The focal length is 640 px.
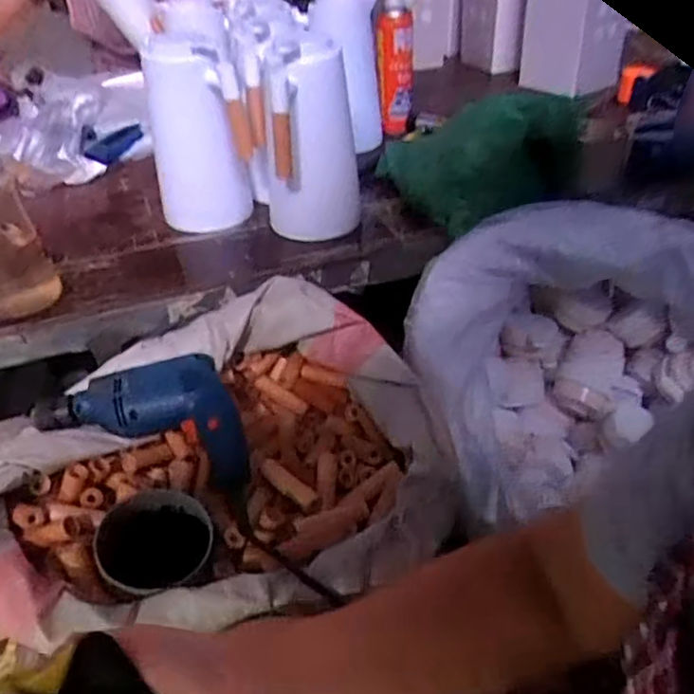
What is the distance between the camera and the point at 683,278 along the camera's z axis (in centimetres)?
81.3

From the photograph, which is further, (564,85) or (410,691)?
(564,85)

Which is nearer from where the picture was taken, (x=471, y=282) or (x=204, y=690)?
(x=204, y=690)

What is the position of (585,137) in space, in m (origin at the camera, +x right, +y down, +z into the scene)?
(0.361, -0.317, 0.977)

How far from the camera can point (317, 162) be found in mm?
1025

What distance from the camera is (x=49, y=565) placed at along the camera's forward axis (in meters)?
0.605

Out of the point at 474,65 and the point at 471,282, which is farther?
the point at 474,65

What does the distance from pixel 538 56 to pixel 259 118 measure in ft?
1.888

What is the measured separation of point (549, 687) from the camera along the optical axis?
41.4 cm

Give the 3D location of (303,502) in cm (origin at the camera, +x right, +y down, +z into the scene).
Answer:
(-4.3, 15.6, 64.8)

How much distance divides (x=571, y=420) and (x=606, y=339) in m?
0.128

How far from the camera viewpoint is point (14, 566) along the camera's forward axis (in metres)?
0.579

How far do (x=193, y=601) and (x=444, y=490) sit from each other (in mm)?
252

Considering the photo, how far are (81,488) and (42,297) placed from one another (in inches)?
11.25

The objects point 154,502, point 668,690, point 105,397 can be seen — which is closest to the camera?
point 668,690

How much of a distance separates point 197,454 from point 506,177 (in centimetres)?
58.9

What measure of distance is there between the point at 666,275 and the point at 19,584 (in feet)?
2.595

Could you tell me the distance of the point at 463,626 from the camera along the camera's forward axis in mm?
403

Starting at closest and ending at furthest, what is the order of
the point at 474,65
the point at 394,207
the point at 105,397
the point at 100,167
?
the point at 105,397
the point at 394,207
the point at 100,167
the point at 474,65

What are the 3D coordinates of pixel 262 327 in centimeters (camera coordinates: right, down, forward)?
(-10.4, -2.4, 79.2)

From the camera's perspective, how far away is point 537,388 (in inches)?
34.08

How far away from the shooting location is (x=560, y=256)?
0.809 metres

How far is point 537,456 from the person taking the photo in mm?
823
